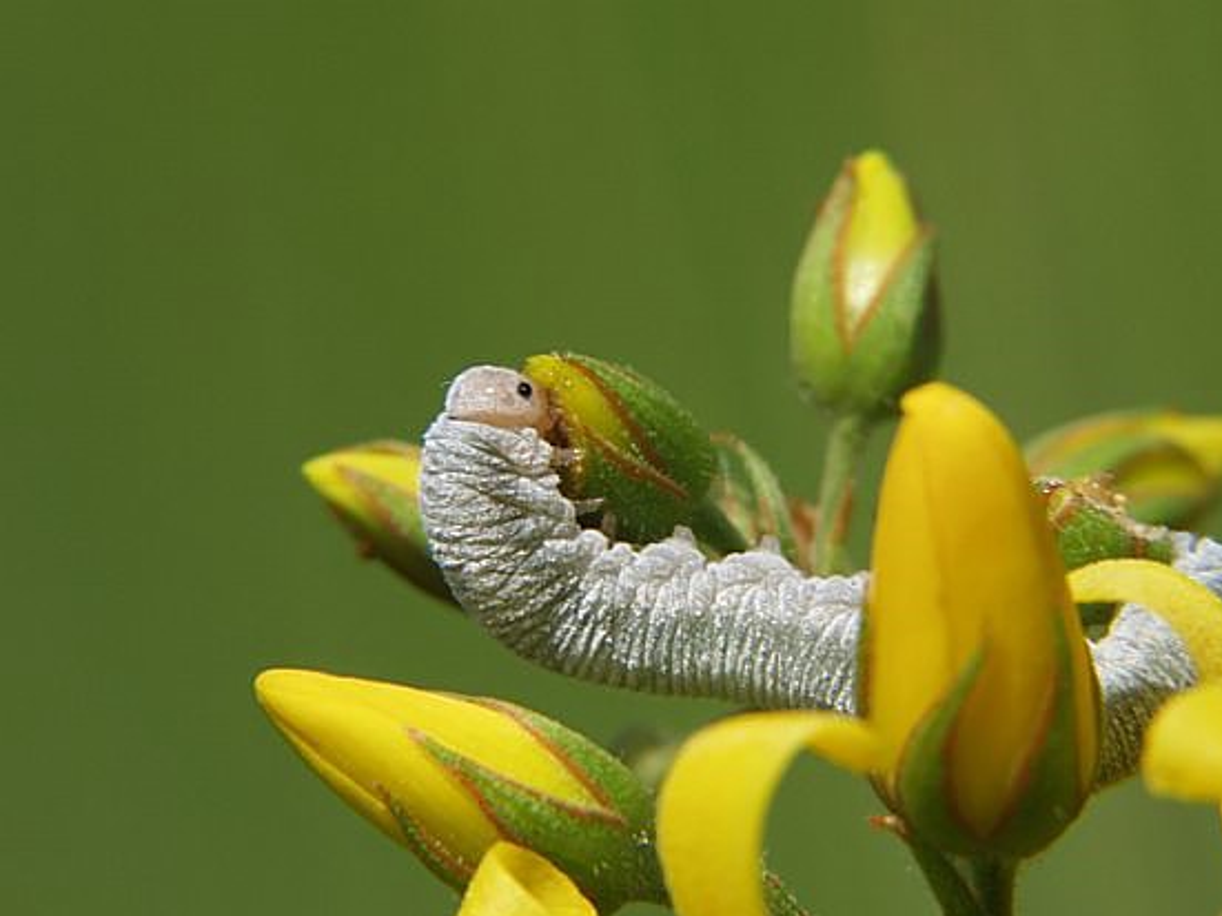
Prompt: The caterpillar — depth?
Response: 91 millimeters

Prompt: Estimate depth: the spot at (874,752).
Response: 84 millimeters

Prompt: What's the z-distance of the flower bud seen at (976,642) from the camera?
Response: 82 millimeters

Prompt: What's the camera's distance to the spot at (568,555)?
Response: 91 millimeters

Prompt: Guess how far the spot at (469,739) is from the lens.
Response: 91 millimeters

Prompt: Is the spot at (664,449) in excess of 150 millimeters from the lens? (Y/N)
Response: N

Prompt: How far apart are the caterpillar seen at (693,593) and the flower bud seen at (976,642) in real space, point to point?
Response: 10 millimeters

